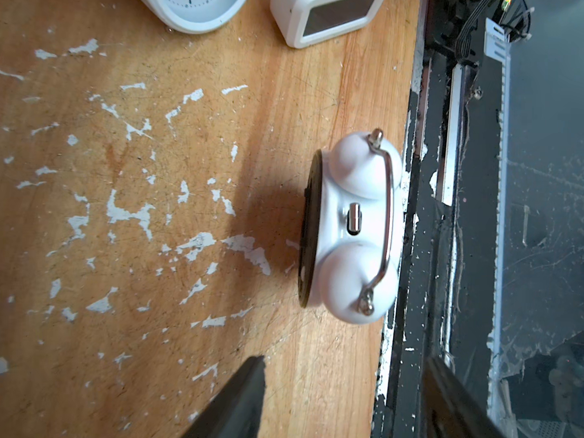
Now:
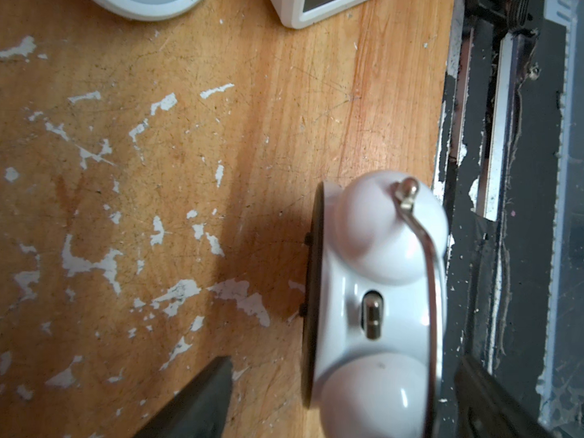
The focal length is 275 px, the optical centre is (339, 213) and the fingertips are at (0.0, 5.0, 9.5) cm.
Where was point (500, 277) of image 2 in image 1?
[455, 250]
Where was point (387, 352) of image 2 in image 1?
[364, 241]
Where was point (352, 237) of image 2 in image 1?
[342, 165]
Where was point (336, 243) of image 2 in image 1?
[331, 173]
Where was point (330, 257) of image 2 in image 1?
[327, 183]
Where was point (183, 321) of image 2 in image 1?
[201, 265]
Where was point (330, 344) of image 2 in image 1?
[326, 238]
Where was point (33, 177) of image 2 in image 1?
[89, 143]
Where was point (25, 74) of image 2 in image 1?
[88, 66]
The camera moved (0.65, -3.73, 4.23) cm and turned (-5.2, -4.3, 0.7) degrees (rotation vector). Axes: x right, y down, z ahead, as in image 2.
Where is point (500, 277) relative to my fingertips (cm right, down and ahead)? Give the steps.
In image 1: (455, 250)
Lens distortion: small
Corrected for the turn = (455, 250) rotated by (5.2, 4.3, -0.7) degrees = (479, 224)
Disparity in y = 224 − 277 = -53 px
Pixels from centre = 224 − 213 = 11 px
Depth = (focal length × move down − pixels from centre × move ahead) ÷ disparity = (275 × (-3.73) − 11 × 4.23) ÷ (-53) = (-1025.75 − 46.53) ÷ (-53) = -1072.28 ÷ (-53) = 20.2 cm
Right of the camera ≈ 11.8 cm
Down from the camera ≈ 4.4 cm
Offset = (right, down, depth) − fingertips = (11.8, 4.4, 20.2) − (0.0, 5.0, 9.5) = (11.8, -0.6, 10.7) cm
Would the fingertips close on that exact spot? no
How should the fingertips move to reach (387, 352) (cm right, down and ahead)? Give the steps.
In image 1: (364, 241)
Lens distortion: small
Corrected for the turn = (364, 241) rotated by (5.2, 4.3, -0.7) degrees = (385, 216)
Disparity in y = 216 − 352 = -136 px
Pixels from centre = 216 − 213 = 3 px
Depth = (focal length × move down − pixels from centre × move ahead) ÷ disparity = (275 × (-3.73) − 3 × 4.23) ÷ (-136) = (-1025.75 − 12.69) ÷ (-136) = -1038.44 ÷ (-136) = 7.6 cm
Right of the camera ≈ 1.3 cm
Down from the camera ≈ 3.6 cm
Offset = (right, down, depth) − fingertips = (1.3, 3.6, 7.6) − (0.0, 5.0, 9.5) = (1.3, -1.4, -1.9) cm
Would the fingertips close on that exact spot? no
